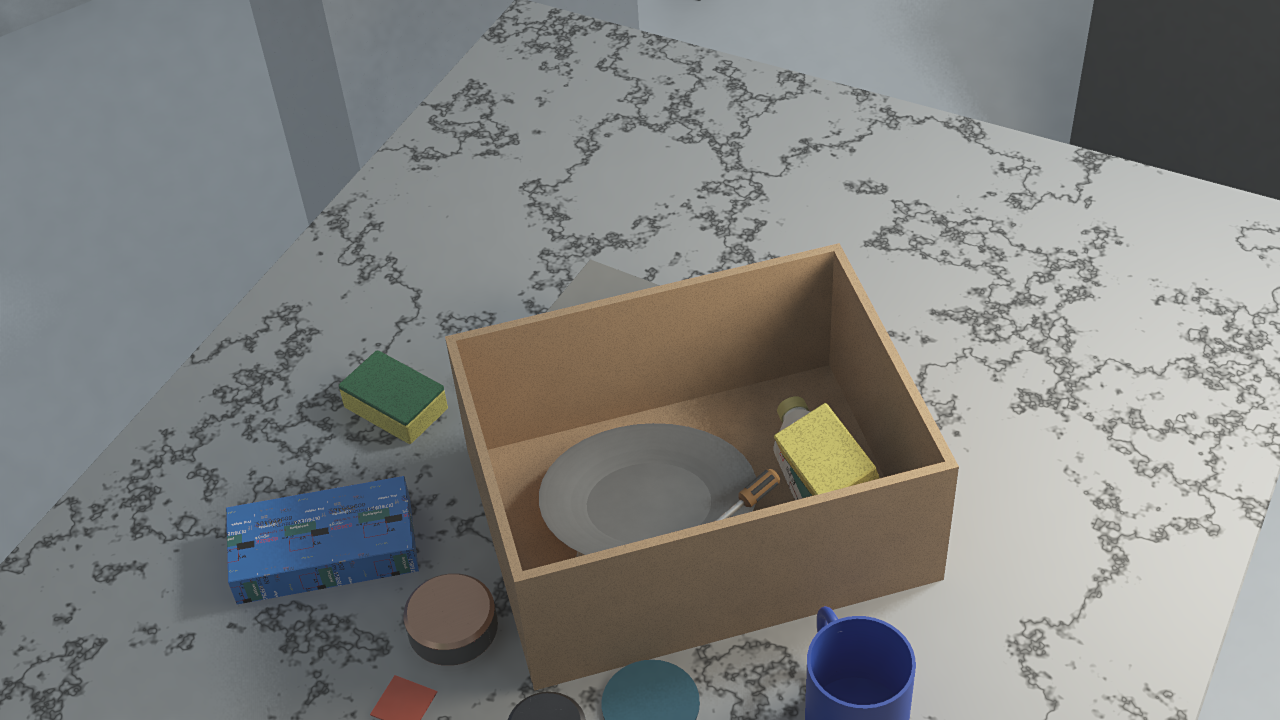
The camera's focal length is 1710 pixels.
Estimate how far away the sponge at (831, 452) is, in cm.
160.8
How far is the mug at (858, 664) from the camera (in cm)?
147.3
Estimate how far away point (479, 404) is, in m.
1.70
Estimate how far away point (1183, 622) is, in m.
1.57
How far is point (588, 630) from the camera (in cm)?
151.5
